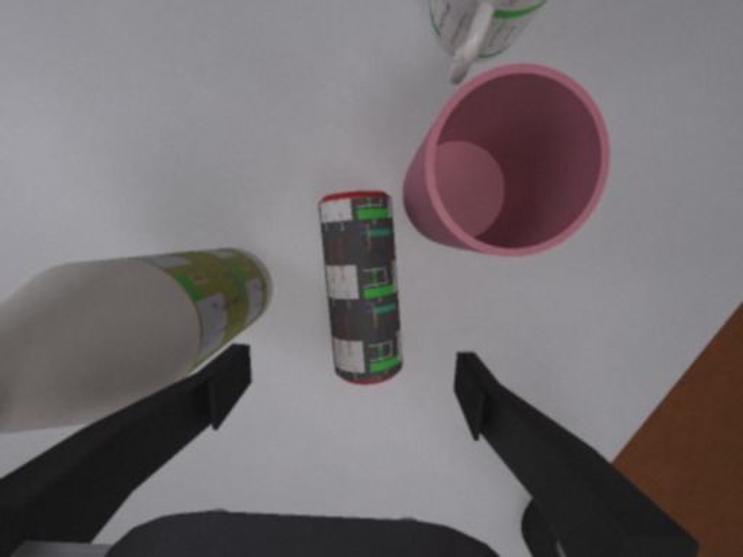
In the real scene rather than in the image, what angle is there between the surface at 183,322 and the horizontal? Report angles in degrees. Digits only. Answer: 90
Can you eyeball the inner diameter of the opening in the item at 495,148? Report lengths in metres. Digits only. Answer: 0.081
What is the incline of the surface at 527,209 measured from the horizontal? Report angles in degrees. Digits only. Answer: 89
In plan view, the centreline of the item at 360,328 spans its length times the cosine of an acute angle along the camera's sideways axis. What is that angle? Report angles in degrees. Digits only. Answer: 86
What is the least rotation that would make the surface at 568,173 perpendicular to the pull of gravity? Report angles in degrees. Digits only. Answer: 90
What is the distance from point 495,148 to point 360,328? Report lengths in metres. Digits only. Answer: 0.166
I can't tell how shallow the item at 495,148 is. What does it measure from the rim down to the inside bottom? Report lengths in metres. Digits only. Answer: 0.102
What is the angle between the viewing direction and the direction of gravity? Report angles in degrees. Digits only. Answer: 8
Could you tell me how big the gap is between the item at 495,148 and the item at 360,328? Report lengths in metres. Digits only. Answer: 0.010
